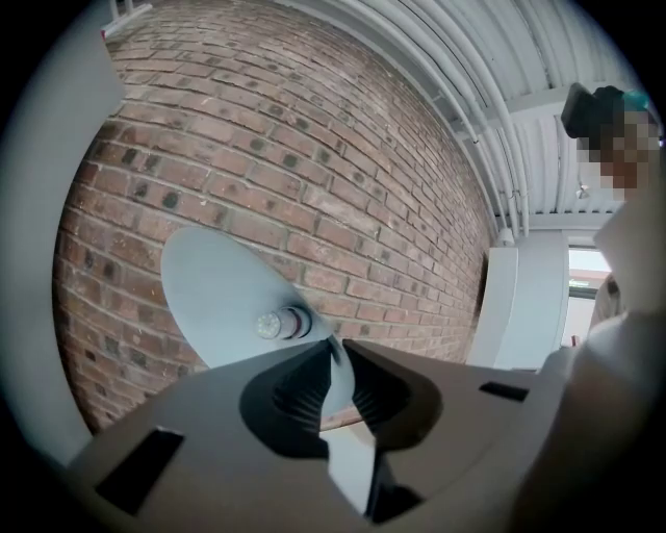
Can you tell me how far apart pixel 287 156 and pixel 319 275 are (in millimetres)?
287

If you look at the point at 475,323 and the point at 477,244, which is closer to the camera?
the point at 477,244

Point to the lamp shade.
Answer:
[225, 303]

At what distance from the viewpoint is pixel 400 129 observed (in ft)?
1.611

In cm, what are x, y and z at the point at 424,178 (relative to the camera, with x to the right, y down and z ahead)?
(38.5, -37.9, 56.9)

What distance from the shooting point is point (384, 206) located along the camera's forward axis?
0.457m

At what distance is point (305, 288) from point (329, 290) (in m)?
0.062

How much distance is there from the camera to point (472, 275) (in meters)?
0.973

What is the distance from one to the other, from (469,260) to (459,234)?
0.951 ft

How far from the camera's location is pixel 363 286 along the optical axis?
0.434 metres

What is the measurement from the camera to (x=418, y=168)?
21.59 inches

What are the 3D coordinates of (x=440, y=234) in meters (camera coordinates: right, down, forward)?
(0.500, -0.151, 0.649)

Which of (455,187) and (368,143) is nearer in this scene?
(368,143)

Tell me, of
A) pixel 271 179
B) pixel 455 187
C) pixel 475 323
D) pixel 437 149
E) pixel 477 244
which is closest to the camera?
pixel 271 179

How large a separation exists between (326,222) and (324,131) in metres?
0.255

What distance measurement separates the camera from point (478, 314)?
121.6cm

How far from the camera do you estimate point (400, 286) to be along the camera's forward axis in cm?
51.5

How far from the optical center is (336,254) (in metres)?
0.386
